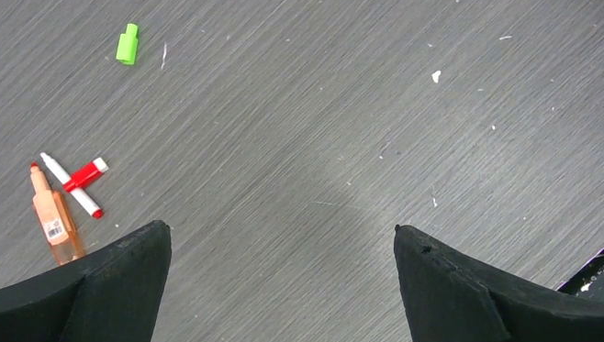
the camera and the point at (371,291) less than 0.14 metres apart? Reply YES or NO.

NO

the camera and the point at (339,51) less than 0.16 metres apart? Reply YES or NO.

NO

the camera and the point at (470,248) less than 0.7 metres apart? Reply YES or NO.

YES

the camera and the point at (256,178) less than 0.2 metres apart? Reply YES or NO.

NO

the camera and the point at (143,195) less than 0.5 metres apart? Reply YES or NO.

YES

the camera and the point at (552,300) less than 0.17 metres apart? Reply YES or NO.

YES

